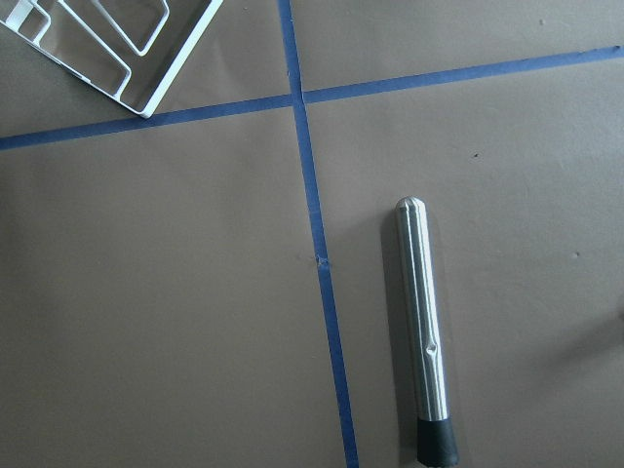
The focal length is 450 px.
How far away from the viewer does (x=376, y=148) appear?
36.9cm

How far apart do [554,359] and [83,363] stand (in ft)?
1.26

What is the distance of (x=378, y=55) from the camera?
14.50 inches

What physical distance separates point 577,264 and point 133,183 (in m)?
0.37

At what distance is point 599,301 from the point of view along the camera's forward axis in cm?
37.0

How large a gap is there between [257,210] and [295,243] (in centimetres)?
4.1

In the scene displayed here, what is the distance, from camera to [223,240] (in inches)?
14.51

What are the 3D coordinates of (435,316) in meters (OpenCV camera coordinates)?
(0.095, 0.062, 0.353)

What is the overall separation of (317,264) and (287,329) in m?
0.06

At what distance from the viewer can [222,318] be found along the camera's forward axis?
0.37m

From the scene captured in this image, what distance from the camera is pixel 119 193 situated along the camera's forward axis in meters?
0.37

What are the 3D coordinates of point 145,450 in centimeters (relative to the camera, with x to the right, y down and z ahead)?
(-13.6, 17.5, 36.9)

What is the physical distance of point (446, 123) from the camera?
1.210ft

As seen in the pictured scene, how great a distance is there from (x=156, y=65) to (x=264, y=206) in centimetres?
14.3

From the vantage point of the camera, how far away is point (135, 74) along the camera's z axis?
14.39 inches

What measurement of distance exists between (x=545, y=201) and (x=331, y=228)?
0.18 m

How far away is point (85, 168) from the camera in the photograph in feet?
1.21

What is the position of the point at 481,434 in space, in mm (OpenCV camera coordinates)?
(138, 162, 370)
